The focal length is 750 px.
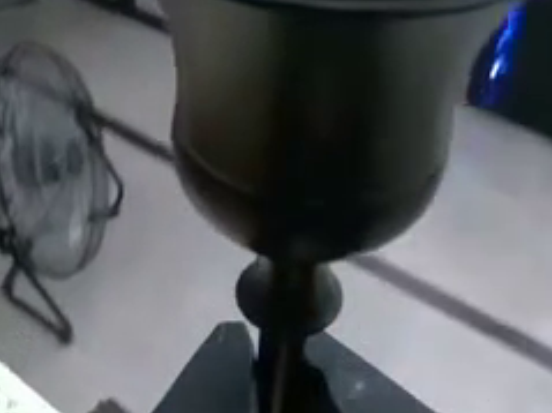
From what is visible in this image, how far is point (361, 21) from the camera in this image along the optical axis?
0.06m

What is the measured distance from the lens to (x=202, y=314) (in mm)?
1805

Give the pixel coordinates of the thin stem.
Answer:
(266, 386)

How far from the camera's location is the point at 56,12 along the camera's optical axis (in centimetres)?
322.0

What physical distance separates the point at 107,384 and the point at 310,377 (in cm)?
159.8

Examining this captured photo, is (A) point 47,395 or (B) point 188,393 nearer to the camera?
(B) point 188,393

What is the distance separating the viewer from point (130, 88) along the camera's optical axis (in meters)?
2.72

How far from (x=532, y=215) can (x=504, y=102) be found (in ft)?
1.98

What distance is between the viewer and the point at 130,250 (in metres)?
1.97

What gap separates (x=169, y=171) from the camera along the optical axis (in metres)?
2.29

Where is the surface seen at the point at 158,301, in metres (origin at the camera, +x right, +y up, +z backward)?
(-0.294, -0.234, -1.826)

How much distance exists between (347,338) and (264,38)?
179.6 centimetres

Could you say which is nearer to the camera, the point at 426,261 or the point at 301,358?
the point at 301,358

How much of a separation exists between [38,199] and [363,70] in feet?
5.57

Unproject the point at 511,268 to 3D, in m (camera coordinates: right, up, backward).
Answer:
(0.634, -0.171, -2.098)

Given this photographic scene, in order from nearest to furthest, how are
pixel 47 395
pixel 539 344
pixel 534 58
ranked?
pixel 47 395
pixel 539 344
pixel 534 58

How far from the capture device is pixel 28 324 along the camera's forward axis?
67.28 inches

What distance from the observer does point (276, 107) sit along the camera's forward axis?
0.228 feet
